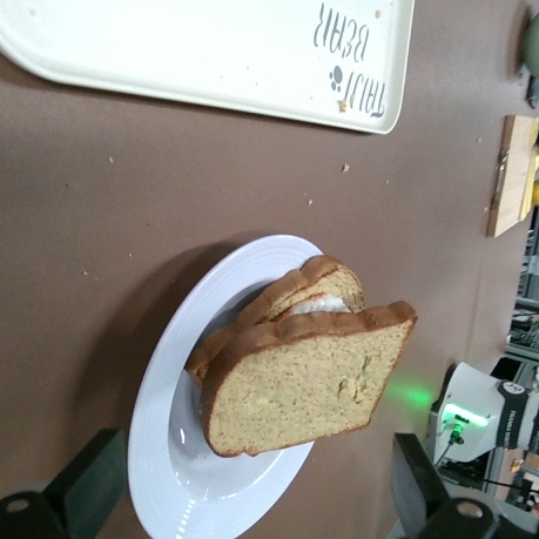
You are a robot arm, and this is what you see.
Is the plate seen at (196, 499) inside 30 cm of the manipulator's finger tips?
yep

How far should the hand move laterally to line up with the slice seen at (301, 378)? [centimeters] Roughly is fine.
right by 2

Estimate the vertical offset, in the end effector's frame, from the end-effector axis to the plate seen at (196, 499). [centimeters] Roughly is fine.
down by 9

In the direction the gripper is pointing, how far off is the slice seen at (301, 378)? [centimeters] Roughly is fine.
12

